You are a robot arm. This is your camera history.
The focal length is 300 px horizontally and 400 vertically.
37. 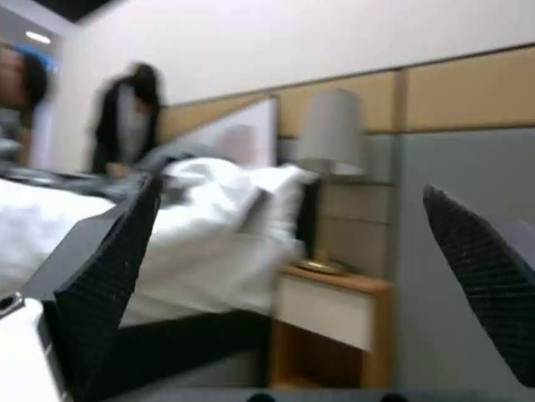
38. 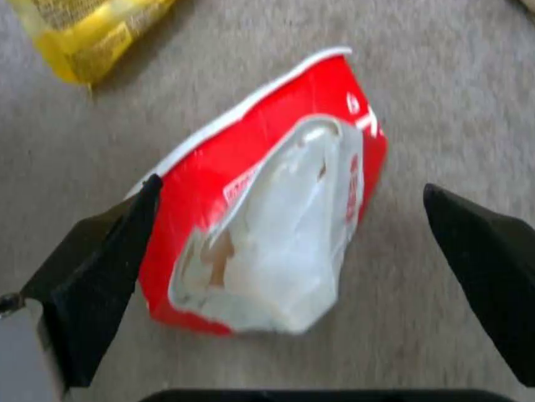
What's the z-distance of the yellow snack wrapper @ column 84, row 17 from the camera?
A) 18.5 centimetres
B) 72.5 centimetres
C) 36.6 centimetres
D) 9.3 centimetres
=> A) 18.5 centimetres
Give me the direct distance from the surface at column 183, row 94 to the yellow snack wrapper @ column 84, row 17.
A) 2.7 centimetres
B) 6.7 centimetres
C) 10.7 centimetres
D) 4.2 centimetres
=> B) 6.7 centimetres
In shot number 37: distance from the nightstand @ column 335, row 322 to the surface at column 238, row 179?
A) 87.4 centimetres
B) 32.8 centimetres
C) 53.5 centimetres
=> C) 53.5 centimetres
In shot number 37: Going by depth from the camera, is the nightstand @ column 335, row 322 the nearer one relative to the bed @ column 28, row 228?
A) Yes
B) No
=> B) No
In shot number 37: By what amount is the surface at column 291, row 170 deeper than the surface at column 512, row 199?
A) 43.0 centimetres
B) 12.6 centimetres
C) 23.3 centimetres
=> A) 43.0 centimetres
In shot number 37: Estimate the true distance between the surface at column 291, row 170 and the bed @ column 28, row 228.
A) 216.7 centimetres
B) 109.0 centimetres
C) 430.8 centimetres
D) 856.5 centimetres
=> B) 109.0 centimetres
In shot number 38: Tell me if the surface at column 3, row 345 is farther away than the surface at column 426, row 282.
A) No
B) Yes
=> A) No
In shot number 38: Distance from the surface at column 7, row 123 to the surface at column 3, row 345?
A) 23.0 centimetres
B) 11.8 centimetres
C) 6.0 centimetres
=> A) 23.0 centimetres
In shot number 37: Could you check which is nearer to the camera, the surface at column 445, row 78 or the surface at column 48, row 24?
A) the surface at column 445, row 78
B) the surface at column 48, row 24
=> A) the surface at column 445, row 78
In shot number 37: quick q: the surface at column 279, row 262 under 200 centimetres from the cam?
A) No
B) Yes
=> B) Yes
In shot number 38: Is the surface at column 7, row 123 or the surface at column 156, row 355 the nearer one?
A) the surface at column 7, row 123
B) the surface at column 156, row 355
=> B) the surface at column 156, row 355
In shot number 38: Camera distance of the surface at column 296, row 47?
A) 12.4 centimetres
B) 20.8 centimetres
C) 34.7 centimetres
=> B) 20.8 centimetres
